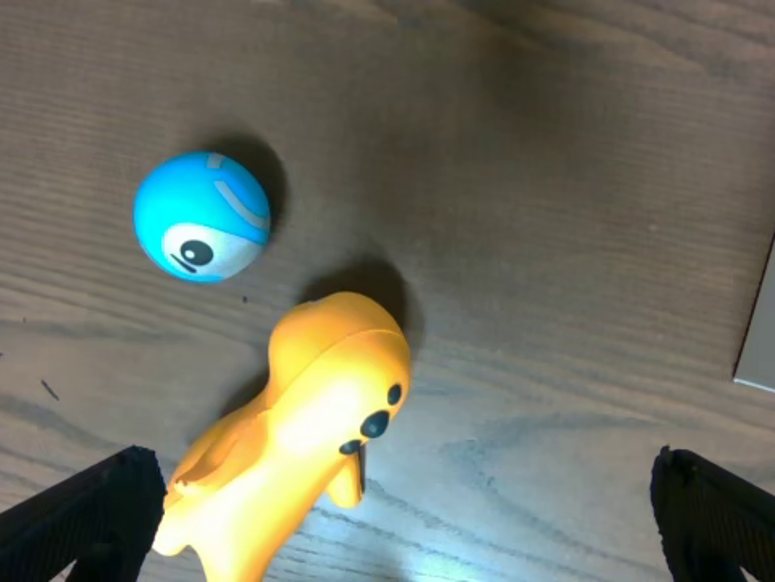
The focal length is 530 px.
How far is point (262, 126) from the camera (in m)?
0.27
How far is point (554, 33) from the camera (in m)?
0.27
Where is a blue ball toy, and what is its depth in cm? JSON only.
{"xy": [201, 217], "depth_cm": 21.6}
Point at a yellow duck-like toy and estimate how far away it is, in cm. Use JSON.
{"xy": [276, 455], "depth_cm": 20.9}
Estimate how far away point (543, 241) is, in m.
0.27
